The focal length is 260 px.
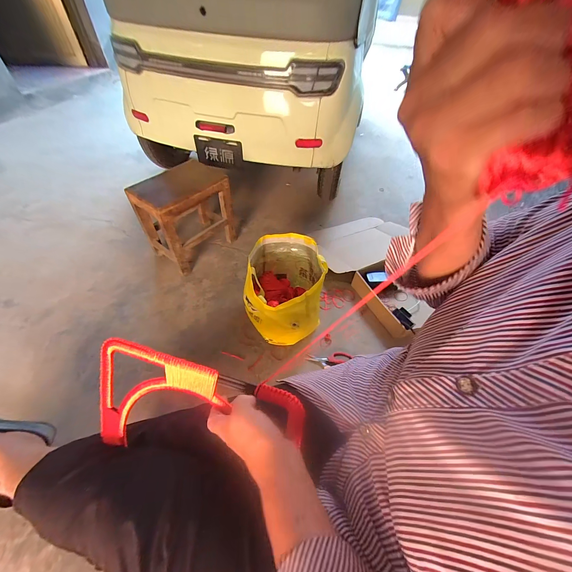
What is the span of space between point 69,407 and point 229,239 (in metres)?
0.73

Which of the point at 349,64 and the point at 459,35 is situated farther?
the point at 349,64

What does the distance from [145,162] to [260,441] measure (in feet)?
5.83

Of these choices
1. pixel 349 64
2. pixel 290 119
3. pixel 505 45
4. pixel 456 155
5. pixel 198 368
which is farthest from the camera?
pixel 290 119

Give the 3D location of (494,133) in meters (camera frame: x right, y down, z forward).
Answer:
(0.116, -0.084, 0.141)

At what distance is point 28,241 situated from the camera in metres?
1.05

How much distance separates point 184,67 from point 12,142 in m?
1.30

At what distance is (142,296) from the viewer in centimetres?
89.9

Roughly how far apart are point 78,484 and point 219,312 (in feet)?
1.85

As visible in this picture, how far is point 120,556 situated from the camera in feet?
0.94

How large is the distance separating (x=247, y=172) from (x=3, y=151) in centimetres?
142.7

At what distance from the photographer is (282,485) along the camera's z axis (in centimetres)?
24.5

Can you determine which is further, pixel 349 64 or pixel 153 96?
pixel 153 96

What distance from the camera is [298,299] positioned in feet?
2.10

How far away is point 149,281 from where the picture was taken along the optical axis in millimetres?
946

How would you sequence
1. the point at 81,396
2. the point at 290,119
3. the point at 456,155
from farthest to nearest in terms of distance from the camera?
1. the point at 290,119
2. the point at 81,396
3. the point at 456,155

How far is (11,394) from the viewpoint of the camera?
0.68 m

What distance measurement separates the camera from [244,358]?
0.78 metres

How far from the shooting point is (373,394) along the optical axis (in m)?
0.32

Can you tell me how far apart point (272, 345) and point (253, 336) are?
6.9 cm

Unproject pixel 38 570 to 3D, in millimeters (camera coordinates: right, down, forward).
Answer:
(-498, 573, 514)

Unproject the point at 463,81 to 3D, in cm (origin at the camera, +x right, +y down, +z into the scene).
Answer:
(9.6, -11.1, 13.8)

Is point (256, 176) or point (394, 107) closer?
point (256, 176)
